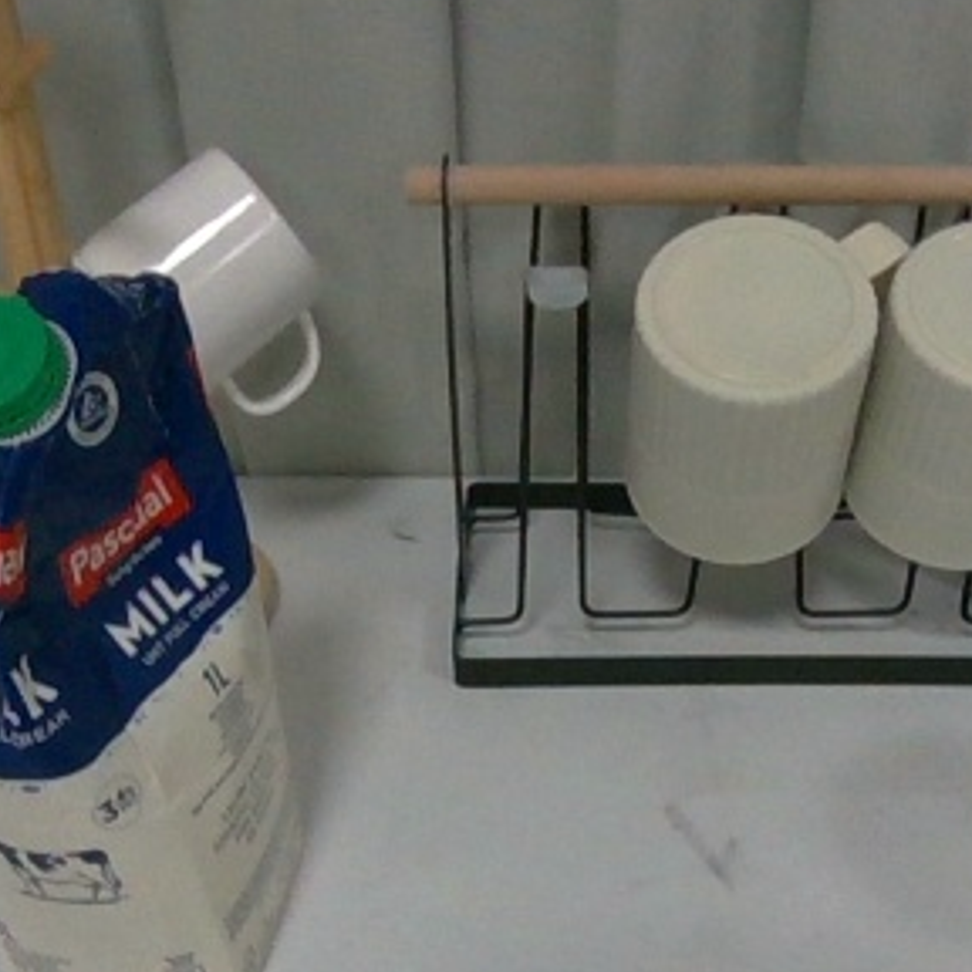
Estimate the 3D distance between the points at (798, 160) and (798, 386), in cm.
15.9
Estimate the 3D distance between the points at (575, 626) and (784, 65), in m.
0.232
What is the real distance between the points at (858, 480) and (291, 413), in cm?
22.7
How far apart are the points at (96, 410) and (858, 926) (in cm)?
27.9
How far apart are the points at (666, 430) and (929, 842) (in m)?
0.179
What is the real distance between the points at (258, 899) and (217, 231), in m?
0.239
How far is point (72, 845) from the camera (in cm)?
32.2
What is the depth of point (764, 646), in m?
0.536
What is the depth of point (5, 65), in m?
0.403
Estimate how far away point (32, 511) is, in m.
0.292
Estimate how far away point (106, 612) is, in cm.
33.3
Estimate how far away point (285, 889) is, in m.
0.408
